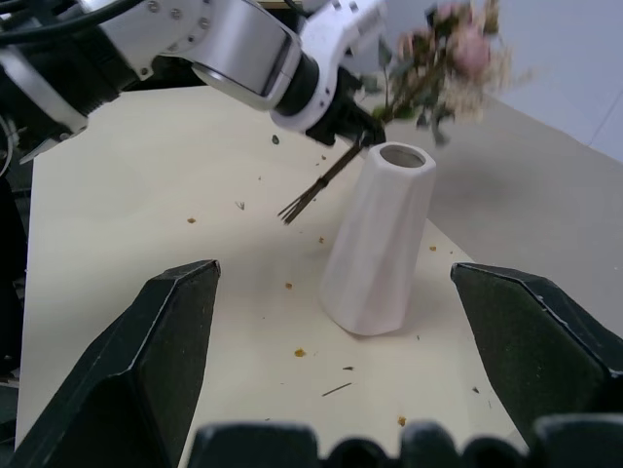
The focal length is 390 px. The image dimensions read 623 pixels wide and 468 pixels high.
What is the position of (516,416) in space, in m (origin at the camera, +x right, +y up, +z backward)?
(0.042, -0.037, -0.076)

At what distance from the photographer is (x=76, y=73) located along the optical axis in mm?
204

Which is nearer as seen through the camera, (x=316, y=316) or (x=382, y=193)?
(x=382, y=193)

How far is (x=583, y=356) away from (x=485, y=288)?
28 mm

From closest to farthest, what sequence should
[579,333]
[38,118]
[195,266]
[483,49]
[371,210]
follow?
[579,333] < [195,266] < [38,118] < [371,210] < [483,49]

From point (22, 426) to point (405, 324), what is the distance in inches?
11.11

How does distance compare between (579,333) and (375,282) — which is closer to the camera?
(579,333)

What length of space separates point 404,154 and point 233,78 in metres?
0.123

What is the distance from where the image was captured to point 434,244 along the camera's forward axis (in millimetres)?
414

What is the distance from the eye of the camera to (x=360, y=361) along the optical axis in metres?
0.299

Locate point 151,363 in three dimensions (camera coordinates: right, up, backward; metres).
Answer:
(-0.025, -0.021, -0.062)

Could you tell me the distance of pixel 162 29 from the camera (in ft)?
0.699

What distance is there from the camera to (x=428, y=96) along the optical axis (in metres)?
0.345

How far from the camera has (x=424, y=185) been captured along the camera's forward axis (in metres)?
0.246

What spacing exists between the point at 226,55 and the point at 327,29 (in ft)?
0.308

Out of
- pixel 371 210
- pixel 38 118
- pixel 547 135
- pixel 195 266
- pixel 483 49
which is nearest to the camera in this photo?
pixel 195 266

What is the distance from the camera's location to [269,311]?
325 millimetres

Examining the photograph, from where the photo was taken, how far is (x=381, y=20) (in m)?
0.309

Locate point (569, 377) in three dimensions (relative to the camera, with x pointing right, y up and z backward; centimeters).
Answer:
(4.4, -2.4, -6.3)

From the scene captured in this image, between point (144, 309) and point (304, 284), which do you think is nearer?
point (144, 309)

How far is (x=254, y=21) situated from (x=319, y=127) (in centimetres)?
9.3

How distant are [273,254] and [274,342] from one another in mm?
98

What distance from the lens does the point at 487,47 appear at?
0.323 metres
